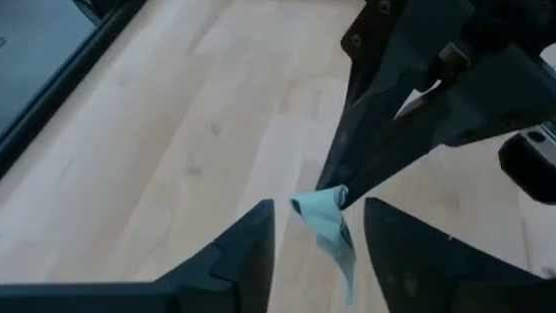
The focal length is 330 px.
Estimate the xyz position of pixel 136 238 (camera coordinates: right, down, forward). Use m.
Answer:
(-0.120, 0.069, 0.279)

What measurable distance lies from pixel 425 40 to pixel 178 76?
0.330 m

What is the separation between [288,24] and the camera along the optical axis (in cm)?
41.3

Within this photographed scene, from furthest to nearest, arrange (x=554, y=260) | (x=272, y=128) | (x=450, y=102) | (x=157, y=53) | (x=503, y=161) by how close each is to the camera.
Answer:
(x=157, y=53)
(x=272, y=128)
(x=554, y=260)
(x=503, y=161)
(x=450, y=102)

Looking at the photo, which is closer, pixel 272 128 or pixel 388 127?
pixel 388 127

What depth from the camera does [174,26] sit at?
1.436 feet

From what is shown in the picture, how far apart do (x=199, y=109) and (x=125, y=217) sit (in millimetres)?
130

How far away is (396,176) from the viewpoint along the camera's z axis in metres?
0.283

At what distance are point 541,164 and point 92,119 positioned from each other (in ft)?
1.288

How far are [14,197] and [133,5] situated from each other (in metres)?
0.294

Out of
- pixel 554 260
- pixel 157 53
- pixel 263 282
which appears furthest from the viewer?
pixel 157 53

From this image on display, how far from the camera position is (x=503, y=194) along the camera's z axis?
0.859 feet

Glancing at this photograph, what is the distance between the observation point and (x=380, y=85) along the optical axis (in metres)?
0.104

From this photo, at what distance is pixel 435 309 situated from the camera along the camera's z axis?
0.064 m

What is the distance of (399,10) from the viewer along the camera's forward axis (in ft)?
0.382

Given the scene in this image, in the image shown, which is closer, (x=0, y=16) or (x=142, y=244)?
(x=142, y=244)

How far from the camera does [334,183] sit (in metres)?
0.109

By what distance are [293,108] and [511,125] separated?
9.46 inches

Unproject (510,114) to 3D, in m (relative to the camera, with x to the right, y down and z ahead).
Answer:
(0.078, -0.014, 0.105)

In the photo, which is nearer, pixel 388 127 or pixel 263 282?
pixel 263 282

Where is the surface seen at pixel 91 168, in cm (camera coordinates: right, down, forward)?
(-18.5, 1.1, 32.5)

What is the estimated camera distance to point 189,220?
0.283 meters
